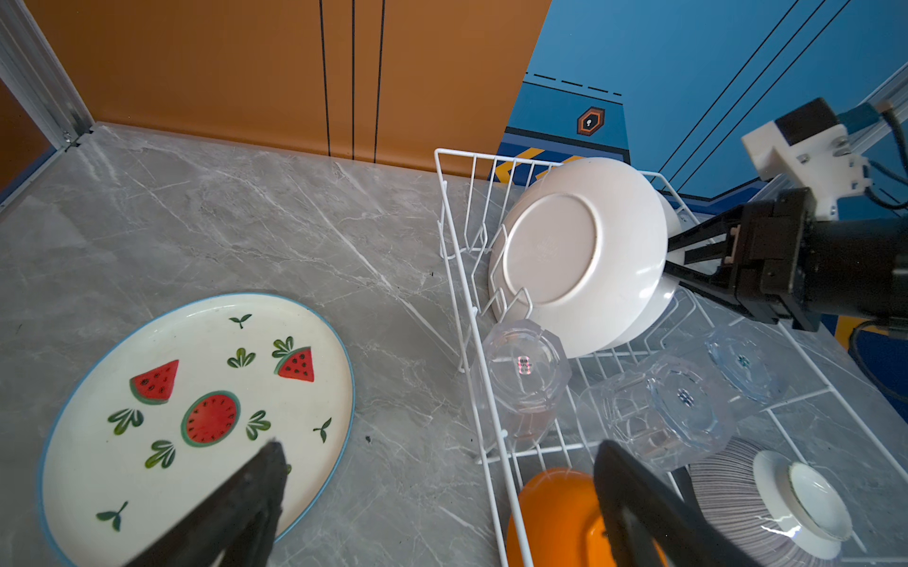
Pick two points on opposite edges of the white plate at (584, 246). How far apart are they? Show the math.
Physical span ≈ 16.8 cm
Edge pixels: (511, 210), (652, 292)
Span in pixels = sqrt((652 - 511)^2 + (292 - 210)^2) = 163 px
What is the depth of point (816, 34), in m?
0.448
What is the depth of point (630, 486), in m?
0.080
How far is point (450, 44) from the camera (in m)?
0.421
